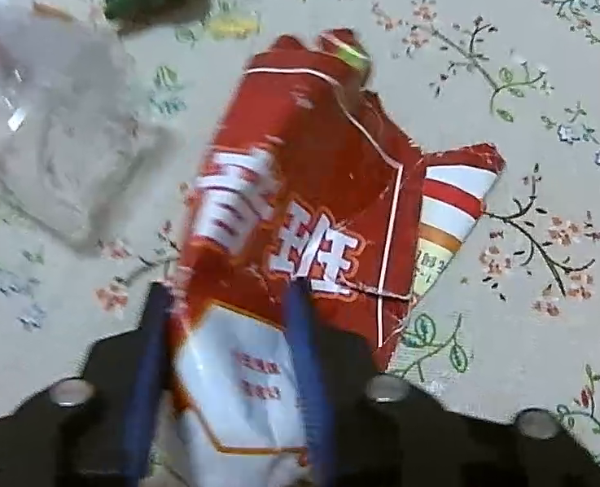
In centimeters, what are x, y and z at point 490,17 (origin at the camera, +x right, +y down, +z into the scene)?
(9.0, -9.9, 20.1)

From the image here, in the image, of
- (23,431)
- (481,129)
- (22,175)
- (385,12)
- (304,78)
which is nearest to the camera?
(23,431)

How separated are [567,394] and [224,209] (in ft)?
0.372

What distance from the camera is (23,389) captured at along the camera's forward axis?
14.0cm

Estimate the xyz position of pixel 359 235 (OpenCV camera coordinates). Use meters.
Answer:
(0.017, -0.002, 0.143)

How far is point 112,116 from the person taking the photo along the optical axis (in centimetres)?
16.4

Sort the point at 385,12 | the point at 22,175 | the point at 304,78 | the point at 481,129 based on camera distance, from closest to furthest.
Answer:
the point at 304,78 → the point at 22,175 → the point at 481,129 → the point at 385,12

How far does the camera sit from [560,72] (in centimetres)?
18.5

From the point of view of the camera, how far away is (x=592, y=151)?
0.547ft

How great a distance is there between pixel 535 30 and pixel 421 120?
8.3cm

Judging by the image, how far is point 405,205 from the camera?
6.13 inches

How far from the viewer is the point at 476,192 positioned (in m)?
0.162

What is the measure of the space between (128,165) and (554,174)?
0.514 ft

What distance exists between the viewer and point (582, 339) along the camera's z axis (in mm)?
138

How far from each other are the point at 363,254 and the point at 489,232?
4.7cm

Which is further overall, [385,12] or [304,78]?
[385,12]

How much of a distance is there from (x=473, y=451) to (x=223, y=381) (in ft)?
0.174

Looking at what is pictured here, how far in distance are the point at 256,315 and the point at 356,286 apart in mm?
37

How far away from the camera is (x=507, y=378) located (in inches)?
5.34

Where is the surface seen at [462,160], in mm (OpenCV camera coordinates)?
(57, -28, 168)

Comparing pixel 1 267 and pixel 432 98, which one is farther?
pixel 432 98

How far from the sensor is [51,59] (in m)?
0.146

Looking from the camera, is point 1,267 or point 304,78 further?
point 1,267
